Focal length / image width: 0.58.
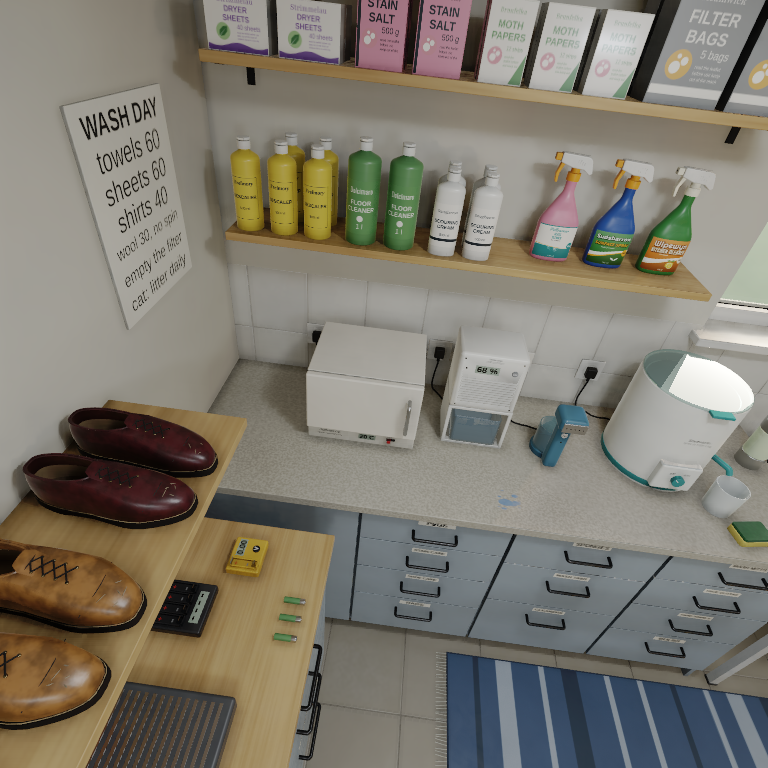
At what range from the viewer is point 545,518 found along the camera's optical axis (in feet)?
4.37

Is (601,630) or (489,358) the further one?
(601,630)

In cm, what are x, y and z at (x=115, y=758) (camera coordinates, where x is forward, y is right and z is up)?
(80.5, -46.7, -65.1)

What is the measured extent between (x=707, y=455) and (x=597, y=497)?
33.1 centimetres

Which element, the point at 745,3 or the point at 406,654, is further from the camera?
the point at 406,654

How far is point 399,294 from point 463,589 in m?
1.02

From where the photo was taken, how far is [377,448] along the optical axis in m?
1.48

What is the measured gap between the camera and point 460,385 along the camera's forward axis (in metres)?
1.38

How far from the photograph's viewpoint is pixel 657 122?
117.6 cm

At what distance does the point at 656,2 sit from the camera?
37.55 inches

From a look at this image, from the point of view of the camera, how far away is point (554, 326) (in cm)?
156.5

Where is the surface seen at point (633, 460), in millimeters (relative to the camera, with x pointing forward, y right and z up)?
(1441, 776, -238)

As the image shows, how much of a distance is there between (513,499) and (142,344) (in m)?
1.09

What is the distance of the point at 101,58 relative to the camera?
2.739 ft

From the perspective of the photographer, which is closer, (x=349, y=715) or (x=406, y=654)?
(x=349, y=715)

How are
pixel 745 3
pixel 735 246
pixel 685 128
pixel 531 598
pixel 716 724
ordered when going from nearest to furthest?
pixel 745 3
pixel 685 128
pixel 735 246
pixel 531 598
pixel 716 724

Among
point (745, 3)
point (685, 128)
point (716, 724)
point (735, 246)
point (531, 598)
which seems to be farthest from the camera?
point (716, 724)

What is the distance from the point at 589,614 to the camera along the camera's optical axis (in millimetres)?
1588

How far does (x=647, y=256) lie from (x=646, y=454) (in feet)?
1.91

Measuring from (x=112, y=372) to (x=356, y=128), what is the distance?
87.6cm

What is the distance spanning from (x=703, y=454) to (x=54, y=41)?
5.709ft

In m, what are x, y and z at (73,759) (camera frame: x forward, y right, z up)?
(0.533, -0.357, -0.432)

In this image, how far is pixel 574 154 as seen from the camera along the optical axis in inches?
44.56
